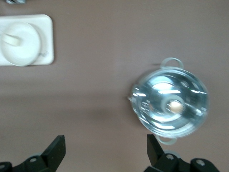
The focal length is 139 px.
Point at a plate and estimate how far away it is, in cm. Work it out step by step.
Pixel: (25, 50)
Opposite edges: (20, 21), (20, 66)
Span in the image = 66 − 21 = 45 px
Real span ≈ 20.1 cm
Distance from the camera = focal length × real span / span in the image = 139 × 20.1 / 45 = 62.1 cm
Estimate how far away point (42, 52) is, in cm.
63.3
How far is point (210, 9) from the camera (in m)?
0.55
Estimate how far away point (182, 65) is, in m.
0.58
